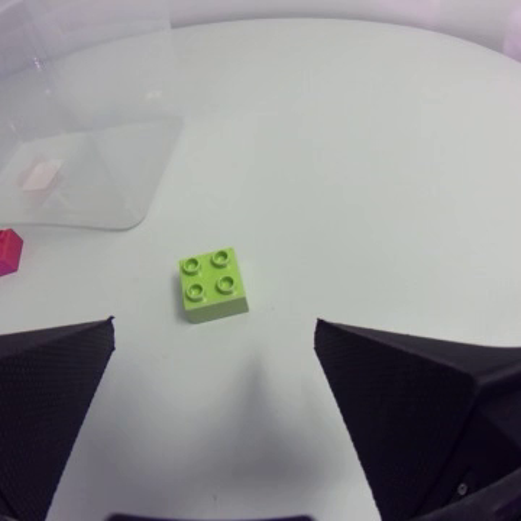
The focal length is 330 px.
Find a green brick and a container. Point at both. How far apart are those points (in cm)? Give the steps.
Green brick: pixel (213, 297), depth ≈ 16.5 cm
Container: pixel (23, 115), depth ≈ 15.0 cm
Difference in the image plane ≈ 14.5 cm
Depth difference = 16.5 - 15.0 = 1.5 cm
Straight-line distance = √(difference in the image plane² + depth difference²) = √(14.5² + 1.5²) = 14.6 cm
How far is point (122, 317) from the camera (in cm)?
18.9
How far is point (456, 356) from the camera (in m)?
0.053
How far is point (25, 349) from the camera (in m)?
0.064
